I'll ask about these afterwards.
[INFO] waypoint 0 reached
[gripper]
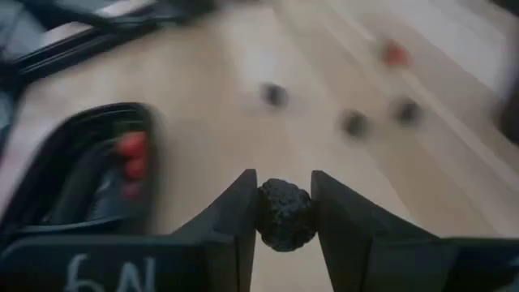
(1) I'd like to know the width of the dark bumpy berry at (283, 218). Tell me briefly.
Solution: The dark bumpy berry at (283, 218) is roughly 1.9 cm across.
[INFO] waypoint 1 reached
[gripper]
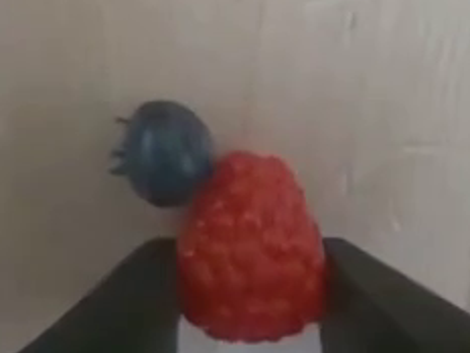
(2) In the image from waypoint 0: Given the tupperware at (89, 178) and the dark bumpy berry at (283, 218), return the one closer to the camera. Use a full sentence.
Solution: Out of the tupperware at (89, 178) and the dark bumpy berry at (283, 218), closest to the camera is the dark bumpy berry.
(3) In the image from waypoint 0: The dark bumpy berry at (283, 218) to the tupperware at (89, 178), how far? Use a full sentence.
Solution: A string stretched from the dark bumpy berry at (283, 218) to the tupperware at (89, 178) would measure 32.0 cm.
